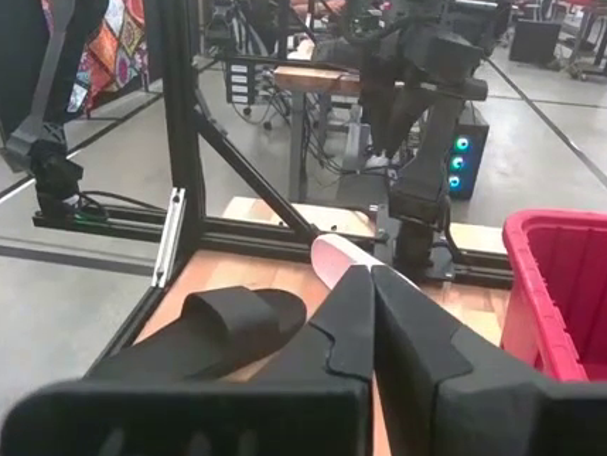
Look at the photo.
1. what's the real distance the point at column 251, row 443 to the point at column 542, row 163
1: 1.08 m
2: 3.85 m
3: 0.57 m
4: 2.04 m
2
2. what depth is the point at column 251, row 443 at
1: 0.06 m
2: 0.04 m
2
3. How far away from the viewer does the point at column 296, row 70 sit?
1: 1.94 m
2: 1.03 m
1
